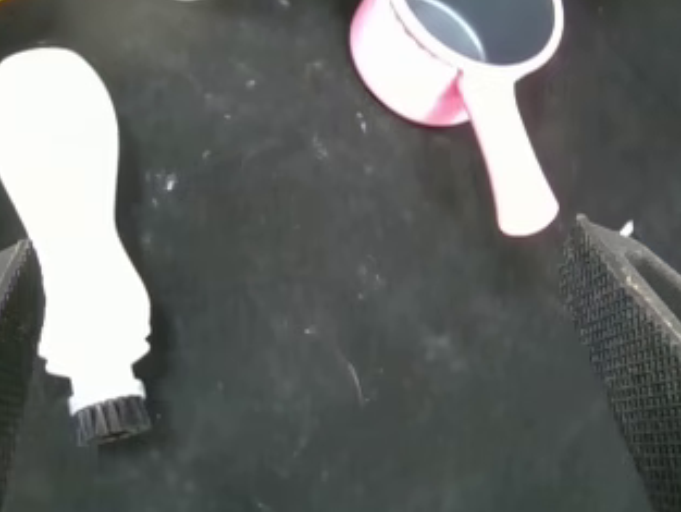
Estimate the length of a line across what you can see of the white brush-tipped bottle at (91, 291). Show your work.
Actual size ≈ 14.7 cm
Endpoints: (31, 50), (127, 435)
Size in the image = √((127 - 31)² + (435 - 50)²) = 397 px
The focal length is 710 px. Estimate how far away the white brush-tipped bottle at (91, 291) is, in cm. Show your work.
Depth = focal length · actual size / size in the image = 710 · 14.7 / 397 = 26.3 cm
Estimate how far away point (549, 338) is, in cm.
32.3
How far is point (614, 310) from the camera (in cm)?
10.1
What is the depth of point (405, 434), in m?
0.288
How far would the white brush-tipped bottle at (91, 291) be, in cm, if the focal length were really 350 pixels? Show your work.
Depth = focal length · actual size / size in the image = 350 · 14.7 / 397 = 13.0 cm
